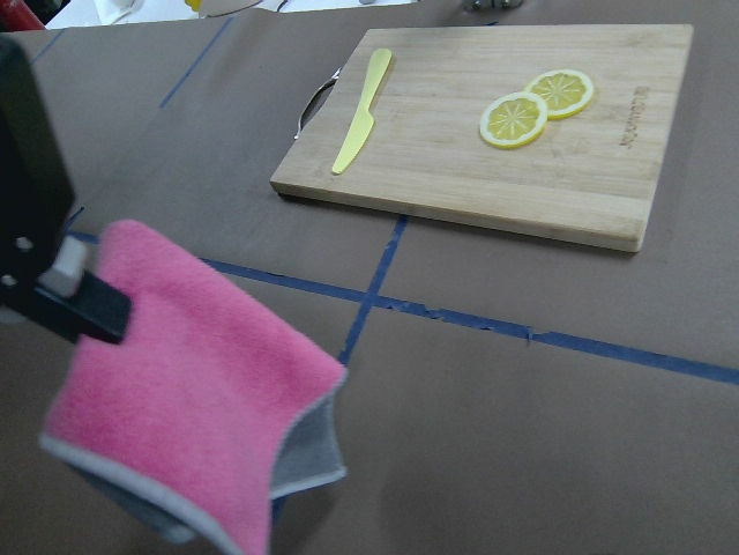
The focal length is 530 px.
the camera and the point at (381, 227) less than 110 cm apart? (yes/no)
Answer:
yes
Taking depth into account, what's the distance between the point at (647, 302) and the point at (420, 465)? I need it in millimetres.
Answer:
Just about 182 mm.
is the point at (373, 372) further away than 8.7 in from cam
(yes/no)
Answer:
yes
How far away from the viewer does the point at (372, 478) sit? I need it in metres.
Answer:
Somewhere near 0.344 m.
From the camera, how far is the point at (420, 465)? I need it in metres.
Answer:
It's about 0.339 m away.
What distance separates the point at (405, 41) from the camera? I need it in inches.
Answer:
Close to 22.6 in.
